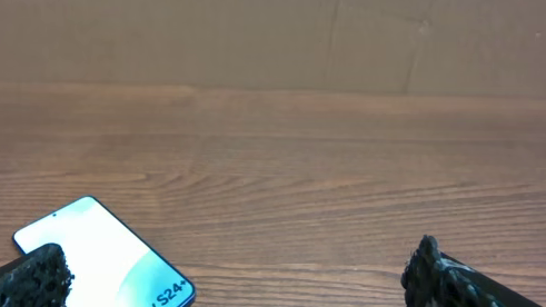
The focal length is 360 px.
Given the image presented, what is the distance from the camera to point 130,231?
1.004 feet

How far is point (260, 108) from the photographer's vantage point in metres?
0.55

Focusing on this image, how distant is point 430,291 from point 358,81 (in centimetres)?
57.1

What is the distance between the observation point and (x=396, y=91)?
64.3 cm

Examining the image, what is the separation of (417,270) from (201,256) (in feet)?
0.76

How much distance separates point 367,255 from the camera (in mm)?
325

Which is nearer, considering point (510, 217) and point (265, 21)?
point (510, 217)

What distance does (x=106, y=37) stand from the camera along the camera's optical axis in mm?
547

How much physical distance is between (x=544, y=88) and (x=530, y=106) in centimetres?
7.5

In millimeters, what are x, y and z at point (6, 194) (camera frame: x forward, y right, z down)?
(342, -267, 41)

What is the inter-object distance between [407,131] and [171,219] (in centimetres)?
35.1

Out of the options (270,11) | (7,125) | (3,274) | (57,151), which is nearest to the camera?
(3,274)

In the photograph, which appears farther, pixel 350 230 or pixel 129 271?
pixel 350 230

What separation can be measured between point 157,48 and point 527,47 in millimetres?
617

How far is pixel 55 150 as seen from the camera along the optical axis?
0.41 m

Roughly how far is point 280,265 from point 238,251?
0.04m

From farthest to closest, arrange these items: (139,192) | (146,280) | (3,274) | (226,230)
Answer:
(139,192)
(226,230)
(146,280)
(3,274)

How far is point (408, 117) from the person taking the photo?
0.56 m

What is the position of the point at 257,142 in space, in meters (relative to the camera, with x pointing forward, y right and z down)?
(0.462, -0.021, -0.014)

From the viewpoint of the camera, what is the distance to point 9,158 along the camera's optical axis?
39.0cm

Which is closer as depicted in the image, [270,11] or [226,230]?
[226,230]

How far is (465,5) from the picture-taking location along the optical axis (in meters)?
0.58

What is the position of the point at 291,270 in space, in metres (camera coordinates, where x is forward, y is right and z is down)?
(0.303, 0.015, 0.096)
